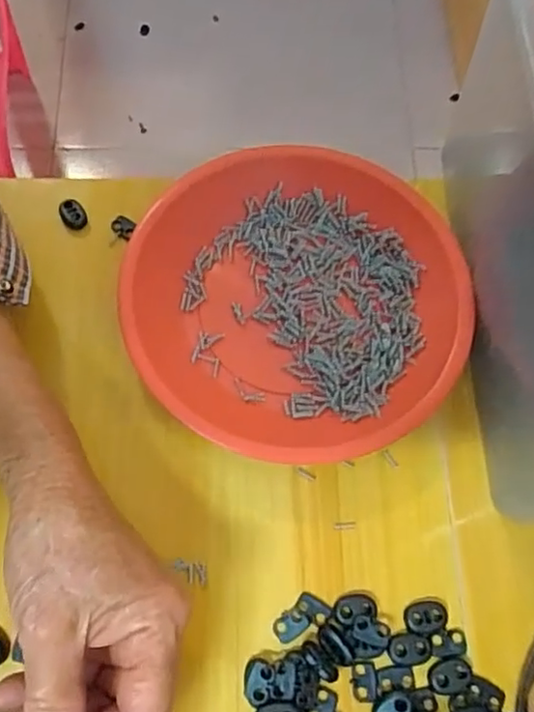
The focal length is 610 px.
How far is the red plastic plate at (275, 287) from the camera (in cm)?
35.7
